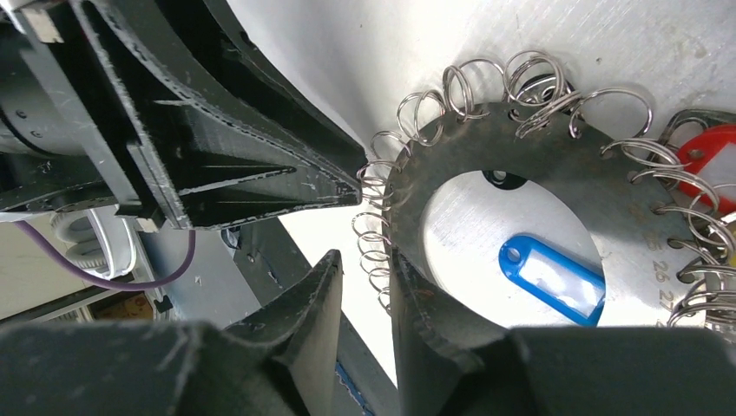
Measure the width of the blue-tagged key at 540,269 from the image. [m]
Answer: The blue-tagged key at 540,269: about 0.019 m.
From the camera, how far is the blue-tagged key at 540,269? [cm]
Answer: It's about 13.6 cm away.
